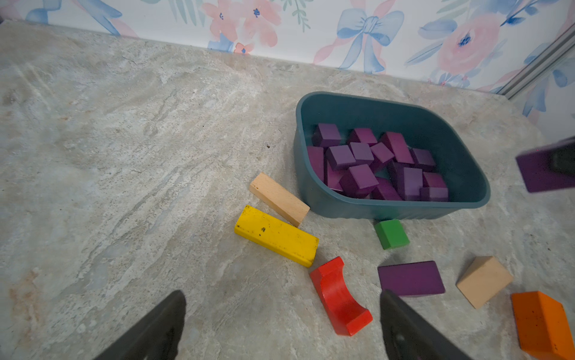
Suppose the image is rotated 180 degrees. Which of the red arch block at pixel column 339, row 296 or the tan bar at pixel column 278, row 199 would end up nearer the bottom edge? Return JSON. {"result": "the tan bar"}
If the picture were flipped upside down, would the red arch block at pixel column 339, row 296 be above the tan bar at pixel column 278, row 199? Return JSON. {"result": "yes"}
Suppose the left side of the image were blacked out. Would the purple brick at pixel column 410, row 278 be hidden? Return JSON. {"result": "no"}
Pick the item nearer the photo's right edge: the yellow bar at pixel column 275, row 235 or the purple brick at pixel column 410, row 278? Return JSON. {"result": "the purple brick"}
